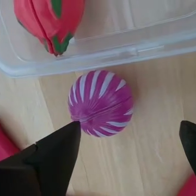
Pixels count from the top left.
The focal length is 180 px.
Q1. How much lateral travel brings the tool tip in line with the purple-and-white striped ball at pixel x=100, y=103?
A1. 2.0 cm left

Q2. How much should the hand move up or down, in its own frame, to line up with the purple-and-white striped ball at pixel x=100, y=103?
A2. 1.1 cm up

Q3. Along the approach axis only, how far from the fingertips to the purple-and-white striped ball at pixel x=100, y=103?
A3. approximately 1.8 cm

